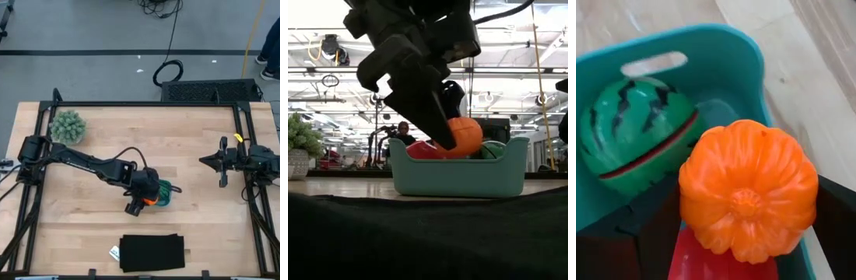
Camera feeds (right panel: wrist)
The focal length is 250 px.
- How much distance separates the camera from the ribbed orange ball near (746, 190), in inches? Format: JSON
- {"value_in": 3.3}
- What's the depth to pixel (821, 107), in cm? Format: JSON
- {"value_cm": 15.8}
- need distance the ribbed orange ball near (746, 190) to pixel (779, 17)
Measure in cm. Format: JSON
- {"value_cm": 13.9}
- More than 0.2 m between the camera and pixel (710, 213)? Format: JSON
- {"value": false}
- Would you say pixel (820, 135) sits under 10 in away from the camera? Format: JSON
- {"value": true}
